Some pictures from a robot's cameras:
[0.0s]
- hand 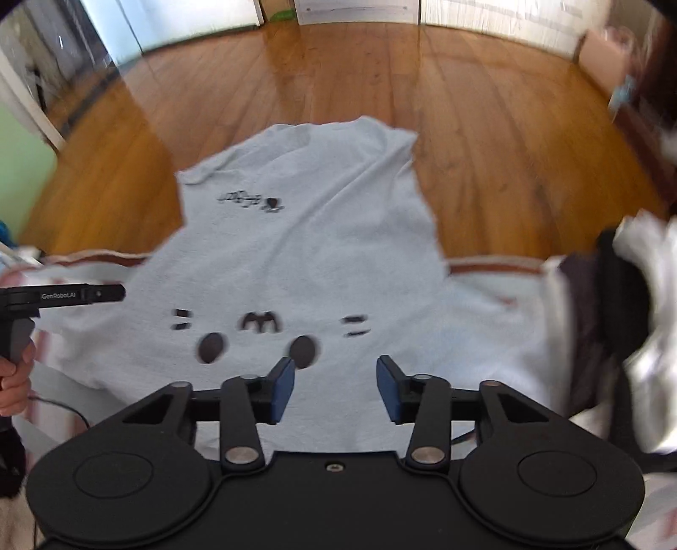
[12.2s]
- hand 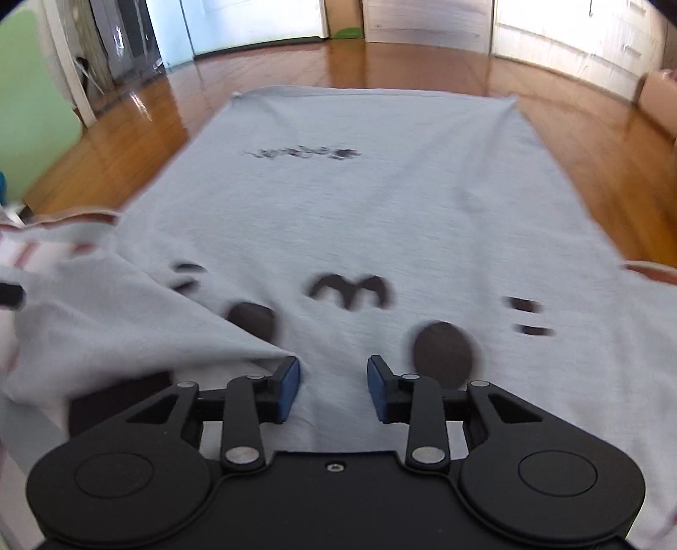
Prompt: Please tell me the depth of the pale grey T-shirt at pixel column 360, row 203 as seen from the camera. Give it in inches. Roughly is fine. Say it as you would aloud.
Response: Ten inches.

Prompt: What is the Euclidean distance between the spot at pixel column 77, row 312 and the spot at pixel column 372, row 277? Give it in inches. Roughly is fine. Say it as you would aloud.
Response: Eight inches.

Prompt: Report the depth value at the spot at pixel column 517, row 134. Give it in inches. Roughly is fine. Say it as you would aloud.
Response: Thirteen inches.

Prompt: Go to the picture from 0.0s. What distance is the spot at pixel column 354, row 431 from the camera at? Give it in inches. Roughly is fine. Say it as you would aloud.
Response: Thirteen inches.

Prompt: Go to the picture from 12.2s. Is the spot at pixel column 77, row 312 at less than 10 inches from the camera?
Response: Yes.

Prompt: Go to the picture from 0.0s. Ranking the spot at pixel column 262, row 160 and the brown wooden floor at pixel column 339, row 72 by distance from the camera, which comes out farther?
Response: The brown wooden floor at pixel column 339, row 72.

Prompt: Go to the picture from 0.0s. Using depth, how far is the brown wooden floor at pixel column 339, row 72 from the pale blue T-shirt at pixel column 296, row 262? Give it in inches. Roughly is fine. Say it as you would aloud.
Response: Twenty-two inches.

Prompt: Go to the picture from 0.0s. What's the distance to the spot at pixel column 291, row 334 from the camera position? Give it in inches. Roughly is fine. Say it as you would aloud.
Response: Fifteen inches.

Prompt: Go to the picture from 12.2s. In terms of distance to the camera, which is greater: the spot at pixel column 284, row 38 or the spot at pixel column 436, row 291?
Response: The spot at pixel column 284, row 38.

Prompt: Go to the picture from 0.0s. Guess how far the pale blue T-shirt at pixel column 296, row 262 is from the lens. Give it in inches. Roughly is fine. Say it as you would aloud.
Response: Seventeen inches.

